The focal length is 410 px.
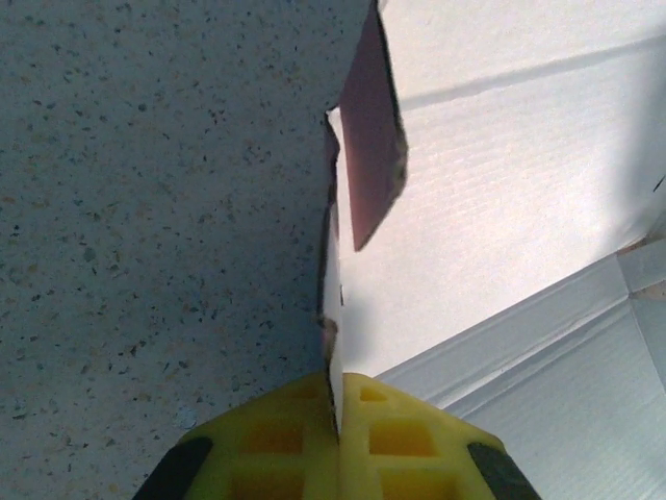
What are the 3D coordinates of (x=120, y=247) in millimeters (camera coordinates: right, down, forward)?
(-82, -1, 154)

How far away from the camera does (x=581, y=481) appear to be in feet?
0.69

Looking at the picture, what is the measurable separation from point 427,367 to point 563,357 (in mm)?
87

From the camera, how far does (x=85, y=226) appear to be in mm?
151

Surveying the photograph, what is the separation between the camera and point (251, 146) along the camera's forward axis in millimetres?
178

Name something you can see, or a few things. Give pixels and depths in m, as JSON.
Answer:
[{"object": "paper box", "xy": [500, 198], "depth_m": 0.155}]

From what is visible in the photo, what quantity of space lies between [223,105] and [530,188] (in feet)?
0.43

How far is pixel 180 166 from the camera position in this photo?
0.17m

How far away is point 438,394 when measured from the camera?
18.0 centimetres

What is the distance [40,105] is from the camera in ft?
0.50

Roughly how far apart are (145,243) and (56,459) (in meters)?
0.08

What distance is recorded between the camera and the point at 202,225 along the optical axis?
0.544 feet

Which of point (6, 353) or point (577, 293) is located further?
point (577, 293)

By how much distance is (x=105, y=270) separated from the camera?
15.2 cm

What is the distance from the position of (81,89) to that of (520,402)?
0.24 metres

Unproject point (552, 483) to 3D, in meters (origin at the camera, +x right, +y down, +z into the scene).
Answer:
(0.111, 0.119, 0.204)

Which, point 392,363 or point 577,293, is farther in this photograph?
point 577,293
